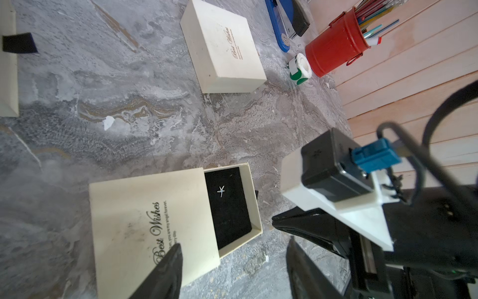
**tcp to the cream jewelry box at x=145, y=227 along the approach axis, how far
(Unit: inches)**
about 0.7 inches

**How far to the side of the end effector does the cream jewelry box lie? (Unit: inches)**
2.4 inches left

